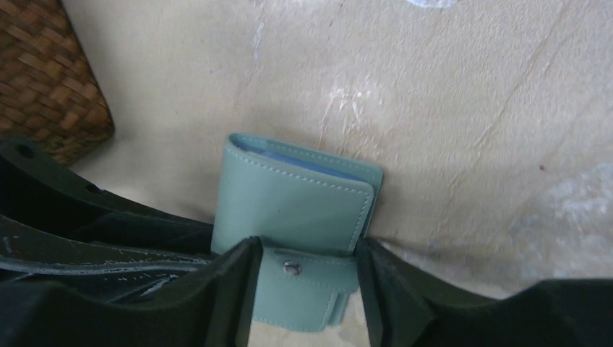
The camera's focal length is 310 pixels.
I want to know the distance between the gripper fingertips and the card holder located at (298, 191). Answer in a sentence.
The straight-line distance between the gripper tips and the card holder located at (298, 191) is 3.1 cm.
Give the depth of the basket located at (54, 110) relative to the camera. Tell me briefly.
The camera is separated from the basket by 21.0 cm.
Which way, and how far, should the hand shift sideways to be centered on the basket? Answer in a sentence.
Relative to the jaws, the side-to-side position of the basket is 17.1 cm to the left.
